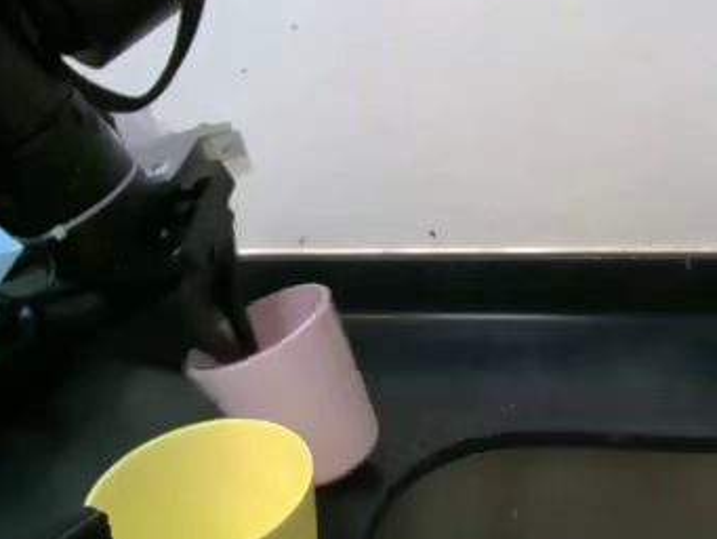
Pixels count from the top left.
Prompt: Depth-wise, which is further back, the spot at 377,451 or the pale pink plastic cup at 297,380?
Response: The spot at 377,451

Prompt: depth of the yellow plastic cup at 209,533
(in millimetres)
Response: 268 mm

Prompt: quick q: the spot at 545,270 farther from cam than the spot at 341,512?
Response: Yes

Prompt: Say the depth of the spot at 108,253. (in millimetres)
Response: 279 mm

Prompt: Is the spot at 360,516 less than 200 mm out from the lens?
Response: No

